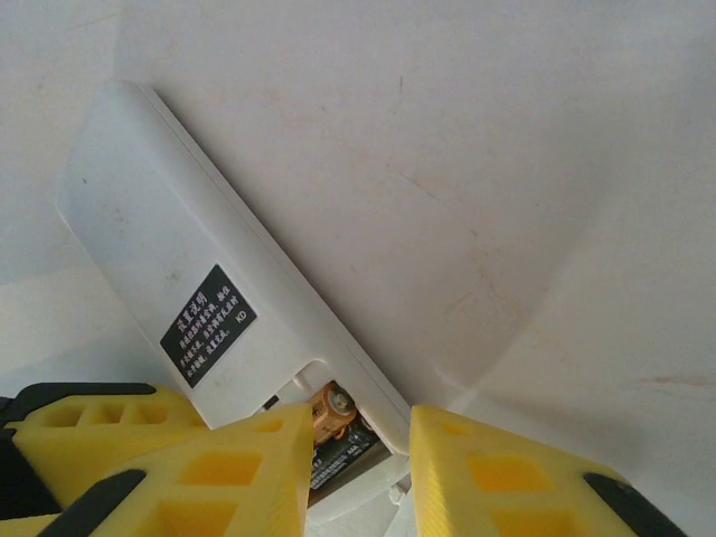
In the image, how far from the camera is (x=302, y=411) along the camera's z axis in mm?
85

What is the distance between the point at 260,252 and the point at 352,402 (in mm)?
42

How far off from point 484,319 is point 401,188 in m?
0.036

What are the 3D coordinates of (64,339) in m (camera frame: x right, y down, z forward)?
(-0.127, 0.031, 0.190)

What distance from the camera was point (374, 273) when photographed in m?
0.110

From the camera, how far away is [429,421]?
0.081m

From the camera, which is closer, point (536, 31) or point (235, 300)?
point (536, 31)

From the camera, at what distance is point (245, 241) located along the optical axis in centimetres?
10.9

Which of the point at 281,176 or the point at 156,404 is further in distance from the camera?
the point at 156,404

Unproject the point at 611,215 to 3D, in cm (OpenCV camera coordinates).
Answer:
(4.9, -1.0, 8.3)

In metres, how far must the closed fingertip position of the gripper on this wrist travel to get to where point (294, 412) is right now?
0.017

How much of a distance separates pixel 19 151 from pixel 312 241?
0.142 m

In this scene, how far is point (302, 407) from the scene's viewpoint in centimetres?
8.6

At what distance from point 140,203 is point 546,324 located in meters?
0.107

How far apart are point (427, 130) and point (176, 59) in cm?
8.0

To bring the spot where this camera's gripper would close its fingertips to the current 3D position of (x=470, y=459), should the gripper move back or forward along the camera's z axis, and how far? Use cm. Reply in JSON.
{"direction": "back", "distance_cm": 2.5}

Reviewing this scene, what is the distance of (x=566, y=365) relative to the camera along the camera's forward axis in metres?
0.093

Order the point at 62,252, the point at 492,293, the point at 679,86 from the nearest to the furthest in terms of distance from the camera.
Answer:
the point at 679,86, the point at 492,293, the point at 62,252

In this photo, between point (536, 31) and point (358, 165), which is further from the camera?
point (358, 165)

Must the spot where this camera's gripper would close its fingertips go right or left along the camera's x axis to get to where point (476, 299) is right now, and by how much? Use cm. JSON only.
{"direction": "right", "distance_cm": 2.6}

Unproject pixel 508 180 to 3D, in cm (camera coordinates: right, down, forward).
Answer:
(3.2, -1.8, 9.1)

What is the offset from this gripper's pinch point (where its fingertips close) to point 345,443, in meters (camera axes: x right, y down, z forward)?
(-0.004, 0.009, 0.012)

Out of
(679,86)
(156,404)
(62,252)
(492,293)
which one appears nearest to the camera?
(679,86)

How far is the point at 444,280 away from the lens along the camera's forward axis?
0.102 metres

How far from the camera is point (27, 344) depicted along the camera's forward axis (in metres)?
0.207

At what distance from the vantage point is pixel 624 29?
0.076m
